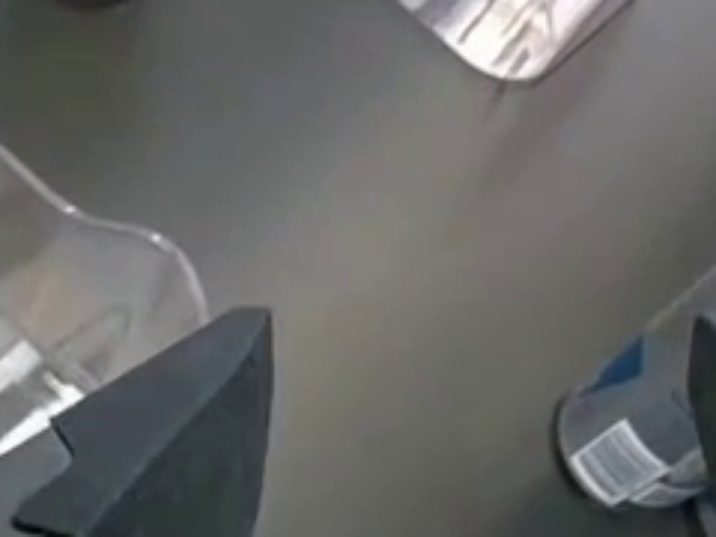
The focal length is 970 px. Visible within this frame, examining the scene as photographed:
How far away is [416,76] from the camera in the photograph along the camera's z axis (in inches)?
16.08

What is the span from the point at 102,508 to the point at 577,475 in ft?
0.97

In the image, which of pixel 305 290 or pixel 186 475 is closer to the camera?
pixel 186 475

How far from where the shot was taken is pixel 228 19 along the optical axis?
395 mm

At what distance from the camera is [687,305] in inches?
10.95

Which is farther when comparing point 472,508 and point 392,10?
point 392,10

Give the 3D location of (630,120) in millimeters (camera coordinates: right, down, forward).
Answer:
(124, -67, 430)

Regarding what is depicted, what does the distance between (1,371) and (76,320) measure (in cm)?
2.8

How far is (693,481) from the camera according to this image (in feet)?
1.01

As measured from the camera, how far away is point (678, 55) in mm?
459

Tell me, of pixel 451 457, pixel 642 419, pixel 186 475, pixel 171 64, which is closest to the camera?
pixel 186 475

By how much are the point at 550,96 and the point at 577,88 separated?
1.6cm

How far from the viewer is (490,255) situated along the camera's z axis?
0.38 meters

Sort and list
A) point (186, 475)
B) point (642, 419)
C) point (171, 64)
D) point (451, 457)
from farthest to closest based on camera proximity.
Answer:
1. point (171, 64)
2. point (451, 457)
3. point (642, 419)
4. point (186, 475)

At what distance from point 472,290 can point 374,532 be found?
0.10 meters

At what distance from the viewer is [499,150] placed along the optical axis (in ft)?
1.32

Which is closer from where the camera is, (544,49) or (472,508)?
(472,508)

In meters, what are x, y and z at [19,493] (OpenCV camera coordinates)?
(-0.022, 0.015, 0.066)

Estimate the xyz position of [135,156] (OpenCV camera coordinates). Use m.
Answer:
(-0.081, -0.041, 0.355)

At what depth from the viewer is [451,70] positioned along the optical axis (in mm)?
414

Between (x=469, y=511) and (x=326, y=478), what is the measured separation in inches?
1.96

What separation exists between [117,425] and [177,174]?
288mm

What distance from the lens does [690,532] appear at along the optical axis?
1.134 ft
